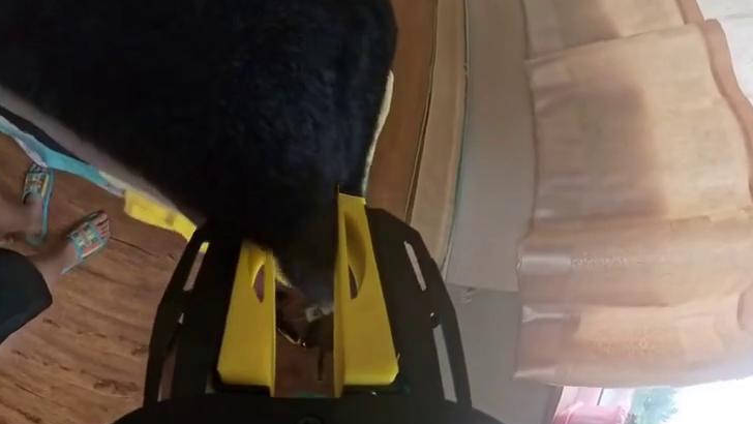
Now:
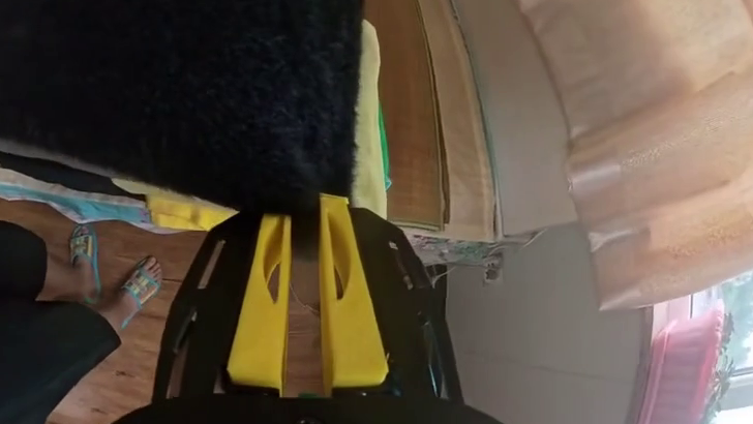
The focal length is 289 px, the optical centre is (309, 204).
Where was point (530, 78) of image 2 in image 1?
[515, 151]
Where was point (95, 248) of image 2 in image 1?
[50, 189]
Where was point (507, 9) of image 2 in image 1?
[516, 79]
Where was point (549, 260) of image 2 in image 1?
[481, 316]
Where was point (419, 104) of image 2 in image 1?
[405, 142]
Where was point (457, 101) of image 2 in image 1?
[440, 149]
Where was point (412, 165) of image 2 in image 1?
[381, 199]
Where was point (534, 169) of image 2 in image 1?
[491, 234]
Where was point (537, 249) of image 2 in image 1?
[472, 303]
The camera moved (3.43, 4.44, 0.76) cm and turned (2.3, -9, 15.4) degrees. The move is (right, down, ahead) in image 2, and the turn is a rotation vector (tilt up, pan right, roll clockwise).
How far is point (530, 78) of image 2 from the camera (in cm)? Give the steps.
Same point in image 1: (515, 151)
Lens distortion: too large to triangulate
Estimated depth ≈ 54.8 cm
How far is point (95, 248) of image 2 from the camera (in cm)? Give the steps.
Same point in image 1: (50, 189)
Lens distortion: too large to triangulate
Estimated depth ≈ 86.7 cm
